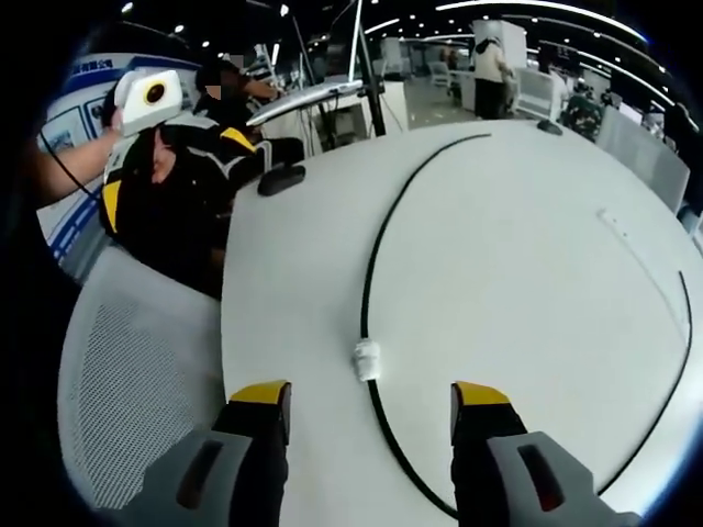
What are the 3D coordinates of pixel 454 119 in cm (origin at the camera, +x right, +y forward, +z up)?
(127.5, 252.0, 214.3)

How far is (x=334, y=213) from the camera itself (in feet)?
1.032

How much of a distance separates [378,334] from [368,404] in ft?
0.201

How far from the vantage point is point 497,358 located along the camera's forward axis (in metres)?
0.158

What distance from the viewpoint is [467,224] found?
0.258 m

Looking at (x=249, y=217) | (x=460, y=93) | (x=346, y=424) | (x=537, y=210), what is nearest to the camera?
(x=346, y=424)

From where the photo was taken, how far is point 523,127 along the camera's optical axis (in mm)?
485

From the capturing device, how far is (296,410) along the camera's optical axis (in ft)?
0.530

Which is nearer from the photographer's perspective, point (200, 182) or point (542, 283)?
point (542, 283)

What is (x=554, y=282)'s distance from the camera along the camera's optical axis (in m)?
0.185

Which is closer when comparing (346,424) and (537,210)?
(346,424)

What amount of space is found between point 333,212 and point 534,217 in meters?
0.283

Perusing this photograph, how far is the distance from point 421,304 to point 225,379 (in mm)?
205

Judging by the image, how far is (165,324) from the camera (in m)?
0.206

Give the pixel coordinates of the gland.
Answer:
[365, 360]

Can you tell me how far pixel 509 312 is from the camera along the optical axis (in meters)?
0.180

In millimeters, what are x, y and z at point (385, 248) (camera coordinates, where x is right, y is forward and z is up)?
(25, 255, 27)

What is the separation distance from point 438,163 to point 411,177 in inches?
3.45
